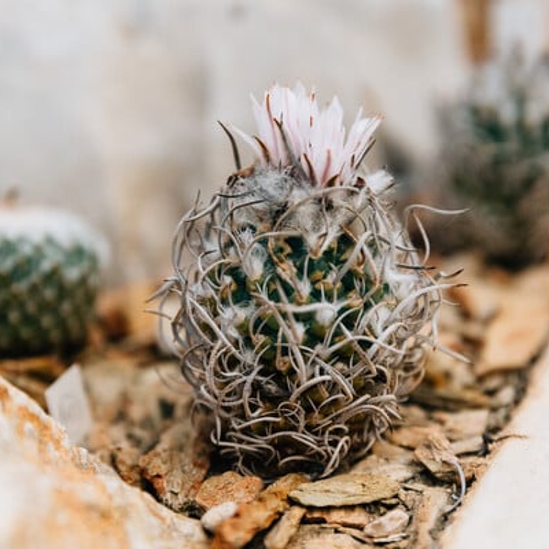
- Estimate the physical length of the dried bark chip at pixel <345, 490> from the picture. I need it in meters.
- The estimate for the length of the dried bark chip at pixel <345, 490> is 0.024 meters.
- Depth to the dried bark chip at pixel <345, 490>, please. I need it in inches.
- Seen from the camera, the dried bark chip at pixel <345, 490> lies at a depth of 10.8 inches.
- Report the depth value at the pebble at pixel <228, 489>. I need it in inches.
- From the lens, the pebble at pixel <228, 489> is about 10.9 inches away.
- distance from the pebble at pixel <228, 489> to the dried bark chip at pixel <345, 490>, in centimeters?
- The actual distance between the pebble at pixel <228, 489> and the dried bark chip at pixel <345, 490> is close to 2.6 centimeters.
